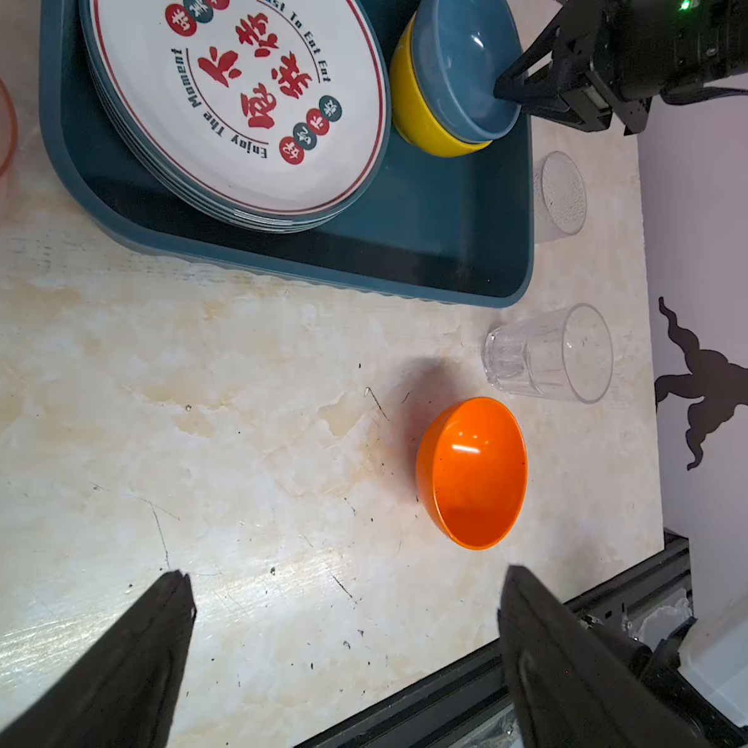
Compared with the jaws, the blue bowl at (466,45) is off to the right.
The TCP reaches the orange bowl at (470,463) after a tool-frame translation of 121 millimetres to the right, 164 millimetres down and 236 millimetres forward.
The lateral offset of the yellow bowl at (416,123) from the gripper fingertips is 64 millimetres to the right.
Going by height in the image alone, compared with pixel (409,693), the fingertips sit higher.
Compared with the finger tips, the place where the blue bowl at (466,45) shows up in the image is higher.
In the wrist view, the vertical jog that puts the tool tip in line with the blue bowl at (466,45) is 145 millimetres up.
